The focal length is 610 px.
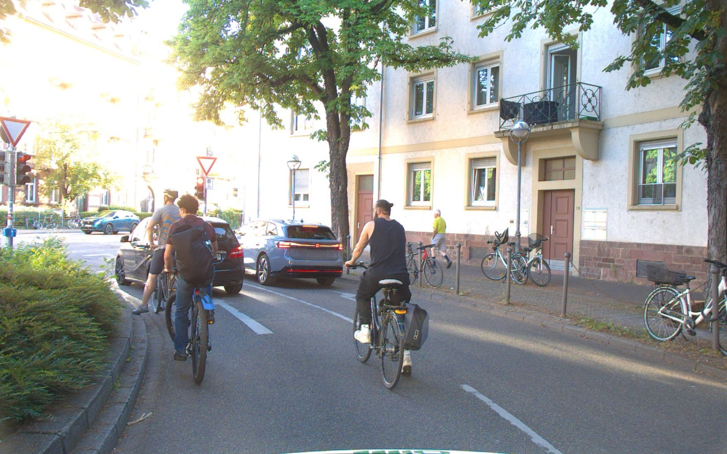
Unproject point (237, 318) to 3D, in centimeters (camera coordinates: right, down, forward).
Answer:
(-207, 142, 958)

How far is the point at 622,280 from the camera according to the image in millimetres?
15199

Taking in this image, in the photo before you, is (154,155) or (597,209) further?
(154,155)

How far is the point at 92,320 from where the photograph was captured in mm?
5337

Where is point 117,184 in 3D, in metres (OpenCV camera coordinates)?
(-20.47, -3.00, 49.67)

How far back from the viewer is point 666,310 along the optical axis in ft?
27.0

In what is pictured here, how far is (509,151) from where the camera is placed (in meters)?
18.2

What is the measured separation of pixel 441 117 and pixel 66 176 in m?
37.0

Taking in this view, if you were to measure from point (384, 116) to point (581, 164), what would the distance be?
356 inches

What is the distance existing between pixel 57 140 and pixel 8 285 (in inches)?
1760

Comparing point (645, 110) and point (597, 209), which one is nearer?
point (645, 110)

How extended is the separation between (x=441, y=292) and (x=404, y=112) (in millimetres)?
11030

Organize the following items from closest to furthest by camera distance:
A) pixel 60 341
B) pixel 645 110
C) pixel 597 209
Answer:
pixel 60 341 < pixel 645 110 < pixel 597 209

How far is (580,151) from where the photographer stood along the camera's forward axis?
52.7 ft

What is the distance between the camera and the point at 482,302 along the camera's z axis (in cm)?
1179

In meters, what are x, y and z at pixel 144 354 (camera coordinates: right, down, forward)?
(-2.41, 1.34, 6.56)

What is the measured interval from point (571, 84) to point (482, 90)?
10.3ft

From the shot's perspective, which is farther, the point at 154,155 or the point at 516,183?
the point at 154,155

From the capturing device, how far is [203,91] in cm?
2165

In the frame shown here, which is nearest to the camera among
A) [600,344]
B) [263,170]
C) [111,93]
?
[600,344]

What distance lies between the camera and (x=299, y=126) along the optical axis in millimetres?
27659

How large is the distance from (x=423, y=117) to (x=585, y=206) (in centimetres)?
777

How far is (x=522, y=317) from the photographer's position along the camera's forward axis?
10467 millimetres
